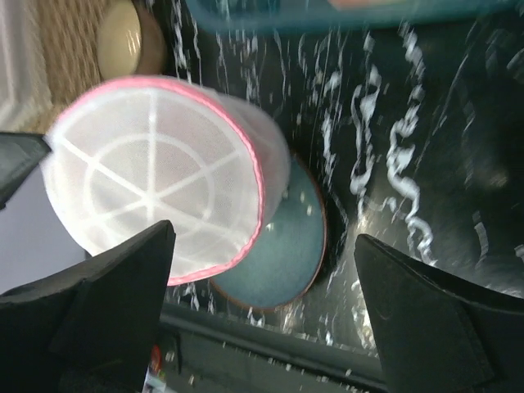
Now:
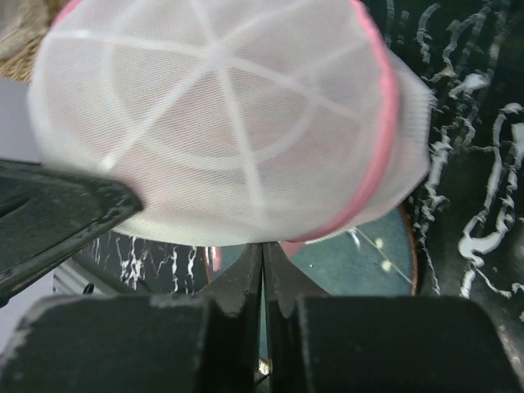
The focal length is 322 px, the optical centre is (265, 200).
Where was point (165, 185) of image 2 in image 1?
[143, 162]
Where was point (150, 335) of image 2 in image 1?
on the gripper
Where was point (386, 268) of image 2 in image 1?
[309, 212]
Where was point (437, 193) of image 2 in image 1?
[331, 155]
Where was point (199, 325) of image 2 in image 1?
on the gripper
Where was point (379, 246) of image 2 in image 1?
[303, 199]
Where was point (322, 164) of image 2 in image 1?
[220, 138]
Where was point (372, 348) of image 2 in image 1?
on the gripper
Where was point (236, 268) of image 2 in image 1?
on the gripper
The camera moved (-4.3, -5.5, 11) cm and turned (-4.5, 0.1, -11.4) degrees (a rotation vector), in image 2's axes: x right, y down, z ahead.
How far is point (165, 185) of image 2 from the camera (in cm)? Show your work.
Same point in image 1: (143, 162)
Lens distortion: small
Without the rotation = (143, 162) rotated by (4.5, -0.1, 11.4) degrees = (153, 112)
Disparity in y = 112 - 185 = -73 px
Pixels from centre = 112 - 200 = -88 px
Depth = (focal length * move down - pixels from centre * move ahead) / disparity = (322 * (-5.5) - (-88) * 11) / (-73) = (-1771 - (-968)) / (-73) = -803 / (-73) = 11.0 cm
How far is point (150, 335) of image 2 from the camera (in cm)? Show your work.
Same point in image 1: it moves with the camera, so can't triangulate
Depth by eye ≈ 3.2 cm
